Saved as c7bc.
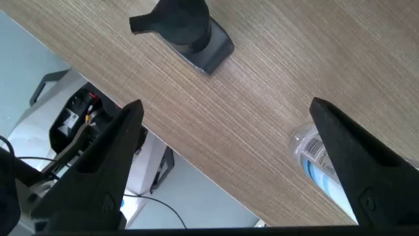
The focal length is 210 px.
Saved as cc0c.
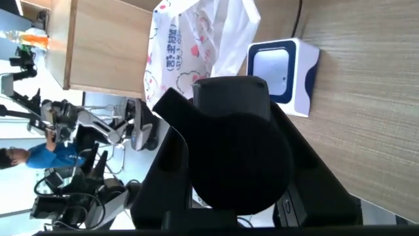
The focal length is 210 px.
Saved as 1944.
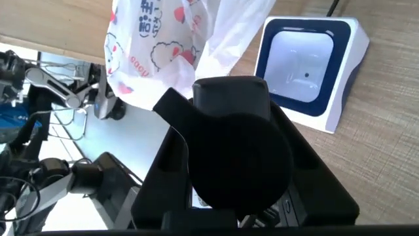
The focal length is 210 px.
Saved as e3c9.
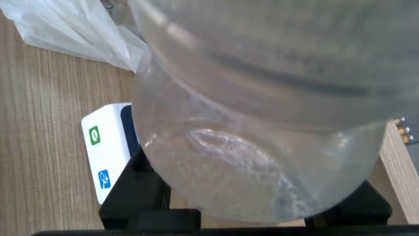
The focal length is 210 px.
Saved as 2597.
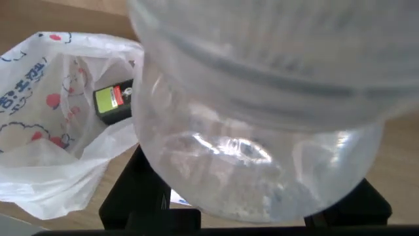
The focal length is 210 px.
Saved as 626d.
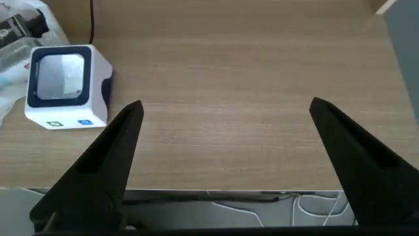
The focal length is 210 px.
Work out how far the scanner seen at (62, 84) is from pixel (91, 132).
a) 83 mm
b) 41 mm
a

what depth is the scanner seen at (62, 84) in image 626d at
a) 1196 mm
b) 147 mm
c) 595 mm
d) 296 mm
d

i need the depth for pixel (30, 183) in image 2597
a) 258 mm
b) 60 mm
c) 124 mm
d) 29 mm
a

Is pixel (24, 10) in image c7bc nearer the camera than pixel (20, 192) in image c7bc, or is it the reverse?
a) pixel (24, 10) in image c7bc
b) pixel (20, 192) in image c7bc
a

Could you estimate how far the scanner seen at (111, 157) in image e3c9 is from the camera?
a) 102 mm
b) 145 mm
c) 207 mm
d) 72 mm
c

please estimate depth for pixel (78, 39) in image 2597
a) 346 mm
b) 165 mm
a

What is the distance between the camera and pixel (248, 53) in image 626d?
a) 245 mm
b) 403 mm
b

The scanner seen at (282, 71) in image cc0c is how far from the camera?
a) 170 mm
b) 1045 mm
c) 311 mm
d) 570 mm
c

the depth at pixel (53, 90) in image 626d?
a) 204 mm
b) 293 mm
b

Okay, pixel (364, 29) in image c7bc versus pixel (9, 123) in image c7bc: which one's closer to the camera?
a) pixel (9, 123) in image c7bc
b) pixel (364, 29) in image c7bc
b

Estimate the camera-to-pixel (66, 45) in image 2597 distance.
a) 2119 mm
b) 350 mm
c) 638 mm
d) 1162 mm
b

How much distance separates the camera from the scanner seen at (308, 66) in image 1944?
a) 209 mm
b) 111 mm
a

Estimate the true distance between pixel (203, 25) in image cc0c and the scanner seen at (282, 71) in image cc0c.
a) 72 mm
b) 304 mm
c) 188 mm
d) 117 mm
b

